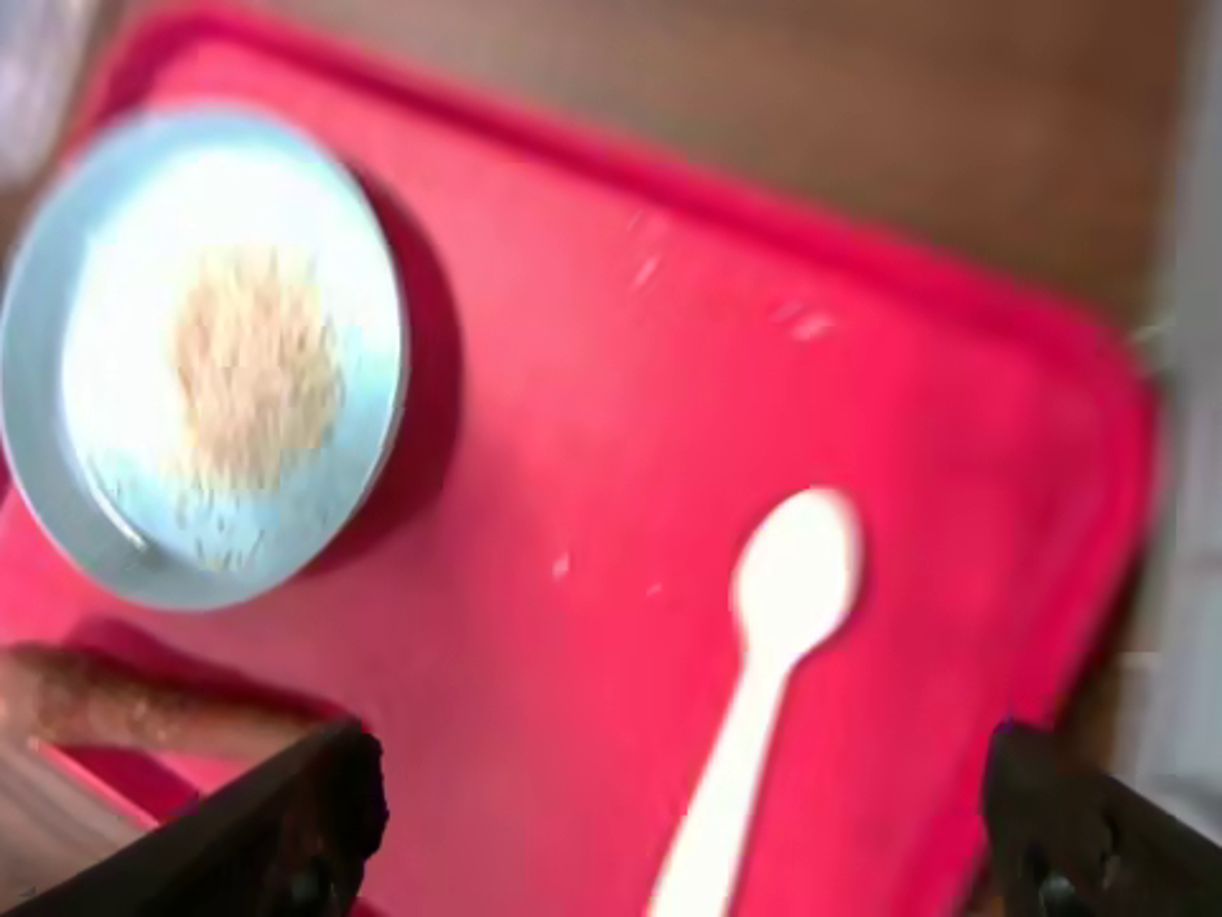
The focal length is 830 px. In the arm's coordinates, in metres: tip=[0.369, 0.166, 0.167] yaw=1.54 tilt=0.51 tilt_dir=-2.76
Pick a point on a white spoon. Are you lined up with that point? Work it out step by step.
White spoon: pixel (798, 571)
Going straight down, the gripper lands at: (798, 588)
Gap right in the image ≈ 0.000 m
Gap up in the image ≈ 0.005 m
Image right, in the arm's axes = (cos(yaw), sin(yaw)) = (cos(1.54), sin(1.54)) = (0.031, 1.000)
Image up, in the arm's axes = (-sin(yaw), cos(yaw)) = (-1.000, 0.031)
Move = gap right · image right + gap up · image up = 0.000 · (0.031, 1.000) + 0.005 · (-1.000, 0.031) = (-0.005, 0.000) m
Target = tip + move = (0.369, 0.166) + (-0.005, 0.000) = (0.364, 0.166) m
Distance to move = √((-0.005)² + 0.000²) = 0.005 m
Lined up (within 0.02 m)? 0.005 < 0.02, so yes
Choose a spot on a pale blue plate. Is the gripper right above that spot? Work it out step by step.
Pale blue plate: pixel (210, 177)
Going straight down, the gripper lands at: (798, 588)
Gap right in the image ≈ -0.225 m
Gap up in the image ≈ 0.149 m
Image right, in the arm's axes = (cos(yaw), sin(yaw)) = (cos(1.54), sin(1.54)) = (0.031, 1.000)
Image up, in the arm's axes = (-sin(yaw), cos(yaw)) = (-1.000, 0.031)
Move = gap right · image right + gap up · image up = -0.225 · (0.031, 1.000) + 0.149 · (-1.000, 0.031) = (-0.156, -0.220) m
Target = tip + move = (0.369, 0.166) + (-0.156, -0.220) = (0.213, -0.054) m
Distance to move = √((-0.156)² + (-0.220)²) = 0.270 m
Lined up (within 0.02 m)? 0.270 ≥ 0.02, so no
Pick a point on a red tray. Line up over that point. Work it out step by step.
Red tray: pixel (696, 352)
Going straight down, the gripper lands at: (798, 588)
Gap right in the image ≈ -0.034 m
Gap up in the image ≈ 0.076 m
Image right, in the arm's axes = (cos(yaw), sin(yaw)) = (cos(1.54), sin(1.54)) = (0.031, 1.000)
Image up, in the arm's axes = (-sin(yaw), cos(yaw)) = (-1.000, 0.031)
Move = gap right · image right + gap up · image up = -0.034 · (0.031, 1.000) + 0.076 · (-1.000, 0.031) = (-0.077, -0.032) m
Target = tip + move = (0.369, 0.166) + (-0.077, -0.032) = (0.292, 0.134) m
Distance to move = √((-0.077)² + (-0.032)²) = 0.083 m
Already lined up (within 0.02 m)? 0.083 ≥ 0.02, so no
